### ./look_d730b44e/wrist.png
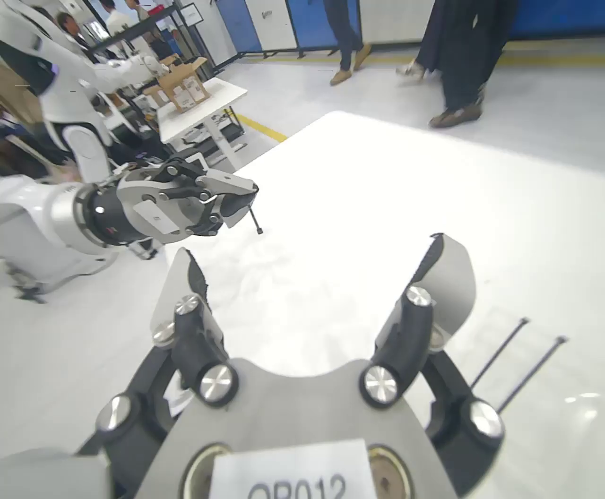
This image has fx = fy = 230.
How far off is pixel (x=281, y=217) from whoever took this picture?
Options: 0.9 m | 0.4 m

0.4 m

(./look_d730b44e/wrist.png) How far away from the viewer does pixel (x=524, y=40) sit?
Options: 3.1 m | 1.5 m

1.5 m

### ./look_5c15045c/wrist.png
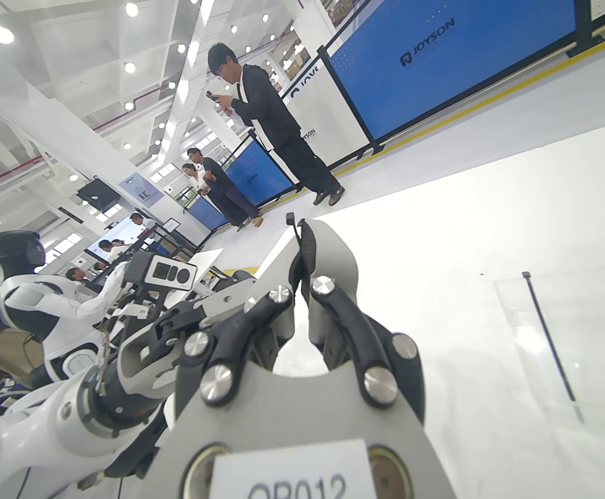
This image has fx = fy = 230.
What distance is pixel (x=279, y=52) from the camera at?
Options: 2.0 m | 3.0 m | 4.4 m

4.4 m

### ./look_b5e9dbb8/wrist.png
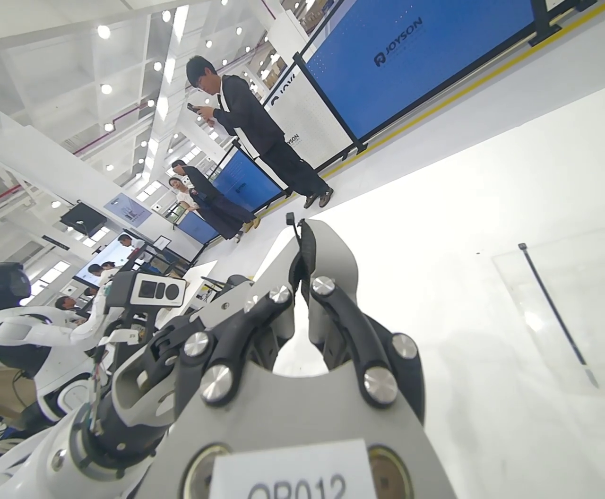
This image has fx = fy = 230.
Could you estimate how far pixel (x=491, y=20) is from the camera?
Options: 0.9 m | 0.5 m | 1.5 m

1.5 m

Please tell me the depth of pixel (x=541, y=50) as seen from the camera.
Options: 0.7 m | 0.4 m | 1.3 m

1.3 m

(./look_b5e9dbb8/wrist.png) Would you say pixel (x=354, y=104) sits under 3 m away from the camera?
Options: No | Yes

Yes

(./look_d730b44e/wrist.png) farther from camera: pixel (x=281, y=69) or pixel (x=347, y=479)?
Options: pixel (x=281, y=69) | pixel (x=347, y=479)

pixel (x=281, y=69)

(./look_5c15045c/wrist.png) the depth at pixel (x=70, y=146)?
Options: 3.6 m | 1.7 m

3.6 m

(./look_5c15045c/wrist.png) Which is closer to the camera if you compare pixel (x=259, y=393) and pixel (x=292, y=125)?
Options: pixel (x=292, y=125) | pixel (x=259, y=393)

pixel (x=259, y=393)

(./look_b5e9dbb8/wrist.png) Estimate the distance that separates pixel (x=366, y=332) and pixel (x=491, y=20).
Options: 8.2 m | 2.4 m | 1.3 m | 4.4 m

2.4 m

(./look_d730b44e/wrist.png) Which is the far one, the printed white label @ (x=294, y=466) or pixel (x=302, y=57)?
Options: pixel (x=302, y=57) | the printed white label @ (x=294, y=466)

pixel (x=302, y=57)

